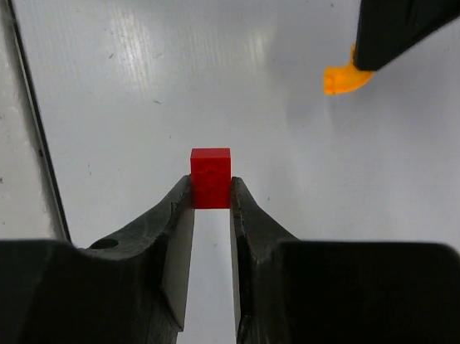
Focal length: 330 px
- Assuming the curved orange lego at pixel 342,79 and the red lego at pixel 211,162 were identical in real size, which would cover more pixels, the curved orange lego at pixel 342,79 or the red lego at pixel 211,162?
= the red lego
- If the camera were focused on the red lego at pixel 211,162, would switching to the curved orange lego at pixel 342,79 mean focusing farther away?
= yes
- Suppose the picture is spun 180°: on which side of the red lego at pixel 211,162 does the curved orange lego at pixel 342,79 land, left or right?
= left
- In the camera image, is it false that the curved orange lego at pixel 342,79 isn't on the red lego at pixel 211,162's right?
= yes
